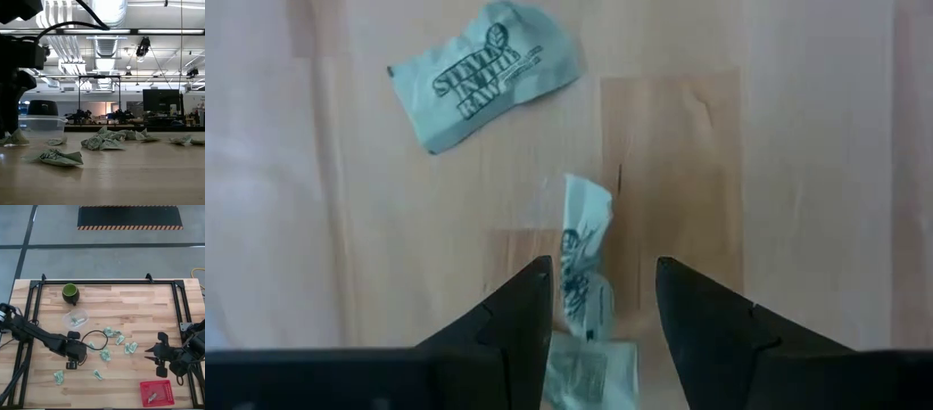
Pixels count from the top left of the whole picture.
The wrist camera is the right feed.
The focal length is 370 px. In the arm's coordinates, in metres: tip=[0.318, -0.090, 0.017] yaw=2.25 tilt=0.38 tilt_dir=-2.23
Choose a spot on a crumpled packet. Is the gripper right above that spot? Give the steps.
Crumpled packet: pixel (586, 257)
Spot straight below the gripper: (605, 268)
Offset right in the picture ~ -0.006 m
Offset up in the picture ~ 0.004 m
Picture right, in the arm's axes = (cos(yaw), sin(yaw)) = (cos(2.25), sin(2.25)) = (-0.628, 0.778)
Picture up, in the arm's axes = (-sin(yaw), cos(yaw)) = (-0.778, -0.628)
Move = offset right * picture right + offset up * picture up = -0.006 * (-0.628, 0.778) + 0.004 * (-0.778, -0.628) = (0.001, -0.007) m
New position = tip + move = (0.318, -0.090) + (0.001, -0.007) = (0.319, -0.097) m
Distance to move = sqrt(0.001**2 + (-0.007)**2) = 0.007 m
Lined up (within 0.02 m)? 0.007 < 0.02, so yes
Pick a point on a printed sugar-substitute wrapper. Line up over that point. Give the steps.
Printed sugar-substitute wrapper: pixel (484, 74)
Spot straight below the gripper: (605, 268)
Offset right in the picture ~ -0.039 m
Offset up in the picture ~ 0.063 m
Picture right, in the arm's axes = (cos(yaw), sin(yaw)) = (cos(2.25), sin(2.25)) = (-0.628, 0.778)
Picture up, in the arm's axes = (-sin(yaw), cos(yaw)) = (-0.778, -0.628)
Move = offset right * picture right + offset up * picture up = -0.039 * (-0.628, 0.778) + 0.063 * (-0.778, -0.628) = (-0.025, -0.070) m
New position = tip + move = (0.318, -0.090) + (-0.025, -0.070) = (0.293, -0.160) m
Distance to move = sqrt((-0.025)**2 + (-0.070)**2) = 0.074 m
Lined up before the move (within 0.02 m)? 0.074 >= 0.02, so no
